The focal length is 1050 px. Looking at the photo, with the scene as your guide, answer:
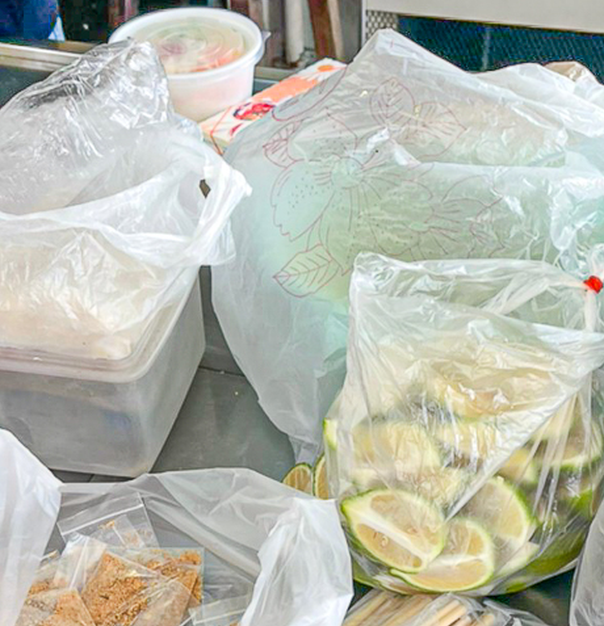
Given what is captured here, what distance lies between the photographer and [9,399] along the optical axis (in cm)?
80

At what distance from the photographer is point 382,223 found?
33.5 inches

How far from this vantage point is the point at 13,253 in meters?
0.76

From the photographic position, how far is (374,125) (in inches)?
36.1

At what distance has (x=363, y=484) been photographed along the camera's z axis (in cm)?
69

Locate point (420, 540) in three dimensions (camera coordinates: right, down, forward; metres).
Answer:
(0.08, 0.15, 0.67)

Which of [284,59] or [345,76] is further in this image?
[284,59]

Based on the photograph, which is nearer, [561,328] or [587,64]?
[561,328]

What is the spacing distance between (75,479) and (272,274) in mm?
224

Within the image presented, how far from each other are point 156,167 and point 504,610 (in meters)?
0.43

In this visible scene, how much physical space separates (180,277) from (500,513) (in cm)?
30

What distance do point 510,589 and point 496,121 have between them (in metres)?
0.40

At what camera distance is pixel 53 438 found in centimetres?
81

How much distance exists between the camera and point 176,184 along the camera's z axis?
2.65ft

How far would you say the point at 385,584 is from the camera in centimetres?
70

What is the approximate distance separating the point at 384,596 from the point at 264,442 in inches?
7.5

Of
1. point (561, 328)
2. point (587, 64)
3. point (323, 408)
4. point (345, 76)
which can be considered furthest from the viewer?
point (587, 64)

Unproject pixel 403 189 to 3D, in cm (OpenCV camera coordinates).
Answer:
(8, -10, 87)

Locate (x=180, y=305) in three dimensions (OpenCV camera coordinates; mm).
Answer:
(-95, -6, 823)

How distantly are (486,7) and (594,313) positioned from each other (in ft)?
5.91

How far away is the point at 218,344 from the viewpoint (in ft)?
3.14

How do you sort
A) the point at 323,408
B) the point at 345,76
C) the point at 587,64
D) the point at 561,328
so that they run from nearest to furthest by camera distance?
the point at 561,328 < the point at 323,408 < the point at 345,76 < the point at 587,64

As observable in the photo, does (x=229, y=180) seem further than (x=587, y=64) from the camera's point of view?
No
